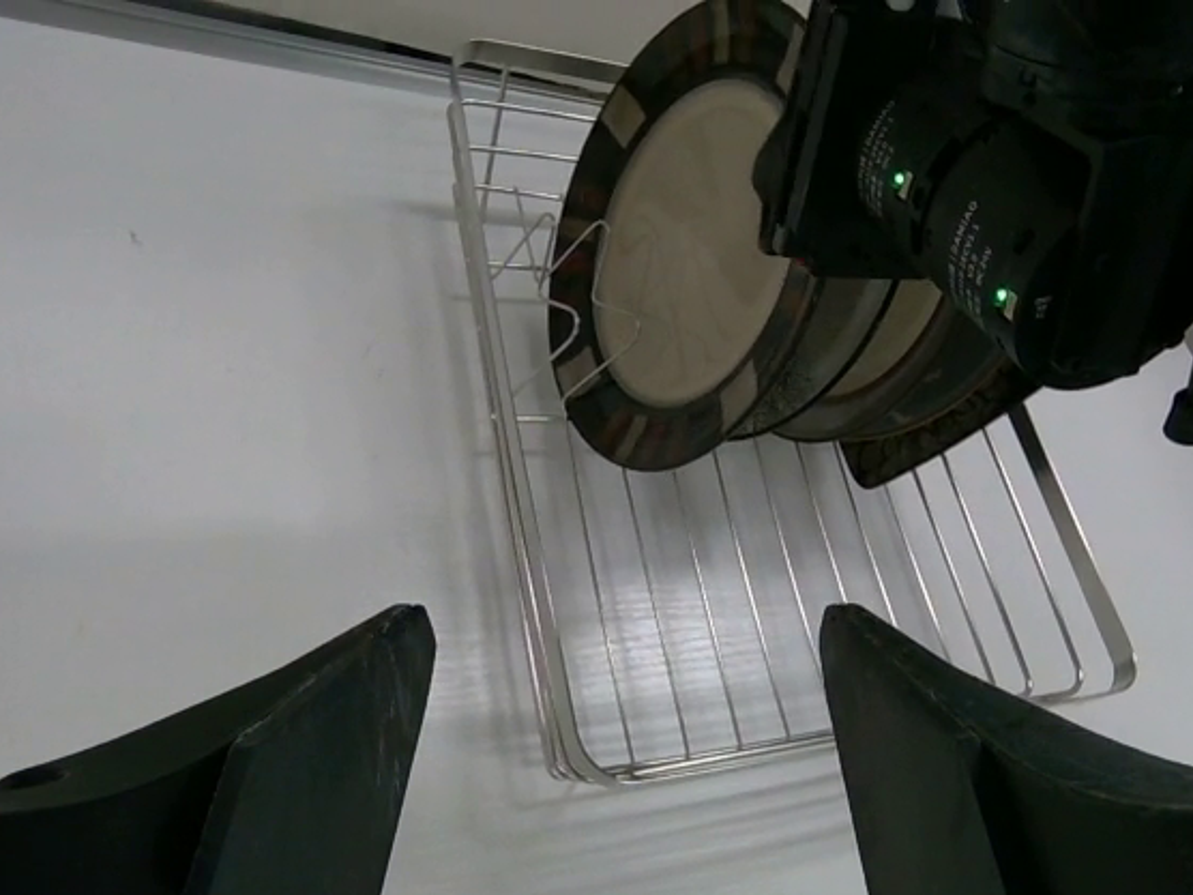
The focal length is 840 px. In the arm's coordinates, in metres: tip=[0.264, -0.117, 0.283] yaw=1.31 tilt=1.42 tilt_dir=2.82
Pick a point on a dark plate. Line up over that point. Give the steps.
Dark plate: pixel (732, 48)
Going straight down, the gripper lands at: (427, 848)
Gap right in the image ≈ 0.071 m
Gap up in the image ≈ 0.324 m
Image right, in the arm's axes = (cos(yaw), sin(yaw)) = (cos(1.31), sin(1.31)) = (0.258, 0.966)
Image up, in the arm's axes = (-sin(yaw), cos(yaw)) = (-0.966, 0.258)
Move = gap right × image right + gap up × image up = 0.071 × (0.258, 0.966) + 0.324 × (-0.966, 0.258) = (-0.295, 0.152) m
Goal = tip + move = (0.264, -0.117) + (-0.295, 0.152) = (-0.031, 0.035) m
Length of the move = √((-0.295)² + 0.152²) = 0.332 m
Already lined up (within 0.02 m)? 0.332 ≥ 0.02, so no
